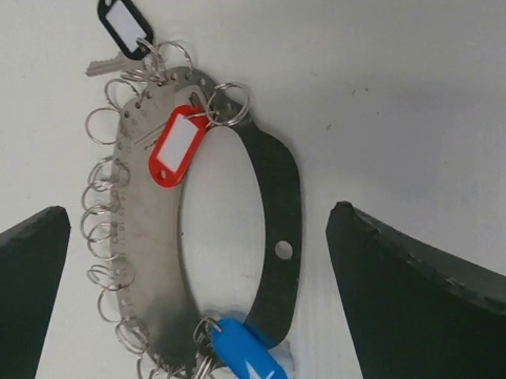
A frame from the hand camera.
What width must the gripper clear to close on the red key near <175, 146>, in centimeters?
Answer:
~2.2 cm.
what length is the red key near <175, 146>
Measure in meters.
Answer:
~0.049 m.
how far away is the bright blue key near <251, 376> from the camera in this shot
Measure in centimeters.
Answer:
~22.4 cm.
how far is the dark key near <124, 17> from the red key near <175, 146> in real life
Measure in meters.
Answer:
~0.080 m.
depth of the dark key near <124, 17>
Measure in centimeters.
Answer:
~25.7 cm.
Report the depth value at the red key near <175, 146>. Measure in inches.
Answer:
~9.6 in.
